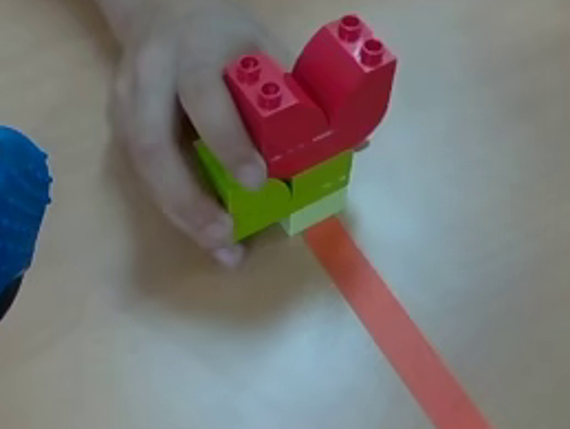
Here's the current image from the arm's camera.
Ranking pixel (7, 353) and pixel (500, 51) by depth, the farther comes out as pixel (500, 51).
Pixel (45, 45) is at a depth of 0.47 m.
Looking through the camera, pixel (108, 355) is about 0.37 m away.
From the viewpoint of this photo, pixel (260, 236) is 0.41 m away.
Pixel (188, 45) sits 0.38 m from the camera.
